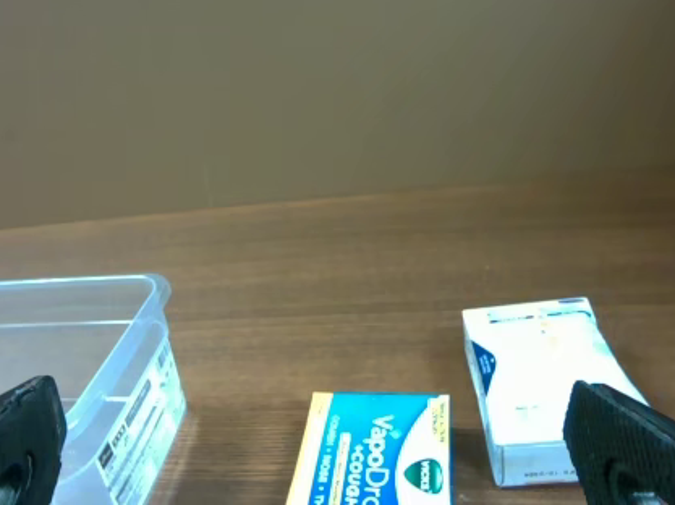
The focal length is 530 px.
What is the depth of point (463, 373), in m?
0.351
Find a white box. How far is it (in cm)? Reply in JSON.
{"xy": [539, 392], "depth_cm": 27.3}
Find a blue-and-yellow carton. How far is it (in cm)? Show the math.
Position in the image: (373, 452)
Edges: (301, 448), (449, 448)
Size in pixels = 449 - 301 = 148 px
True size: about 7.6 cm
Distance = focal length * true size / size in pixels = 530 * 7.6 / 148 = 27.2 cm
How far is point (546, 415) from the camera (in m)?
0.262
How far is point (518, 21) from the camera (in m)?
0.532
